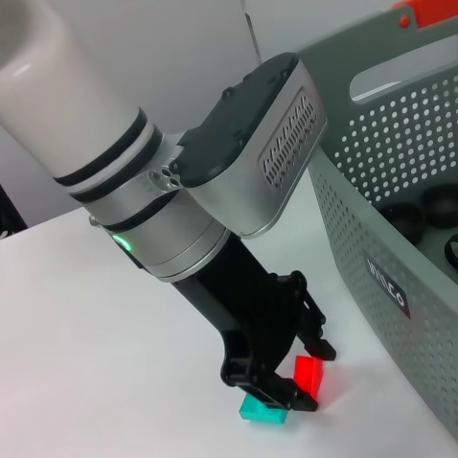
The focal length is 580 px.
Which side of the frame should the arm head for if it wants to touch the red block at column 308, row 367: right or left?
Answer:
right
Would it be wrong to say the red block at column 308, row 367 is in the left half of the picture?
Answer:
yes
